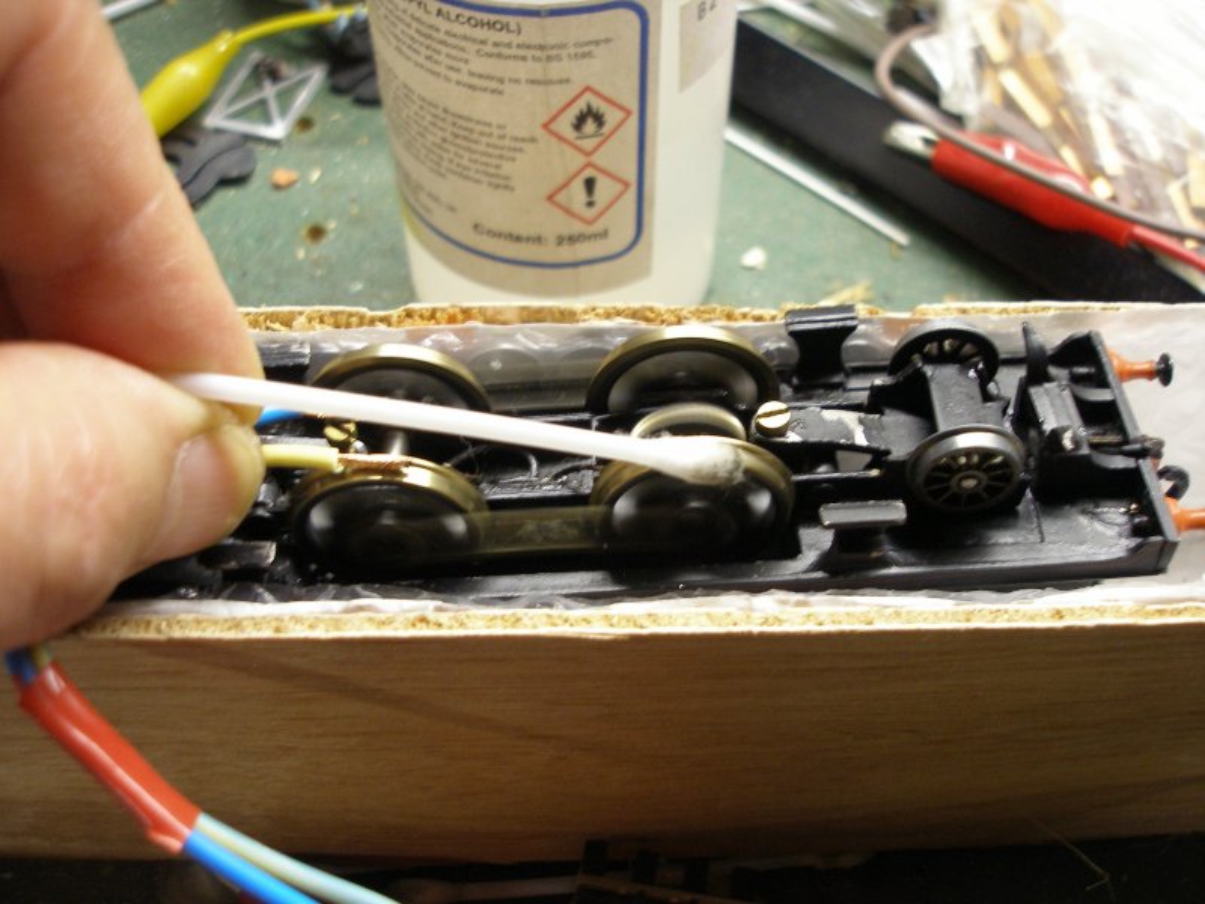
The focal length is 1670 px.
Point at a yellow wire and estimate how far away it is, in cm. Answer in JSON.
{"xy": [302, 457], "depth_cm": 20.2}
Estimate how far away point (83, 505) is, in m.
0.17
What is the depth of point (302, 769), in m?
0.22
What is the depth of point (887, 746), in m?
0.21
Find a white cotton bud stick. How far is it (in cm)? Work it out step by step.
Position in the image: (479, 424)
Edge pixels: (167, 378), (741, 464)
Apparent span = sqrt((741 - 167)^2 + (464 - 378)^2) = 580 px
Actual span ≈ 6.6 cm
Distance = focal length * actual span / apparent span = 1670 * 6.6 / 580 = 19.0 cm
